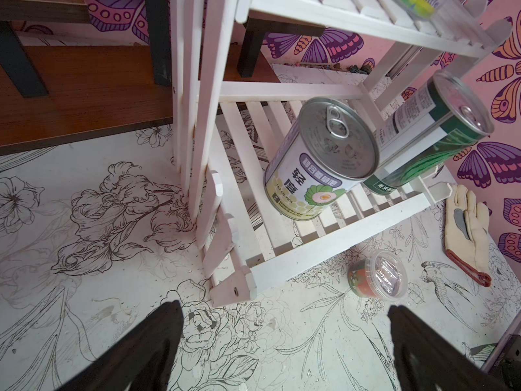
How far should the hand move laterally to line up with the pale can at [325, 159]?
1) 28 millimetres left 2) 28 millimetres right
2
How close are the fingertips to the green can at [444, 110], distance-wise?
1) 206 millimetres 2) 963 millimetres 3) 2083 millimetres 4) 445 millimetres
1
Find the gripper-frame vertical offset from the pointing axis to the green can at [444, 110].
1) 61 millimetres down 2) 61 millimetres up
2
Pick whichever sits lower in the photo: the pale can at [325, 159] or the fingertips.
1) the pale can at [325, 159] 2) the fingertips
2
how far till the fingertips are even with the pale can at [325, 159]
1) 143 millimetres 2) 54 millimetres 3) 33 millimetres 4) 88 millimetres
4
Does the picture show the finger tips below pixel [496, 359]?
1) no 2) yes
1
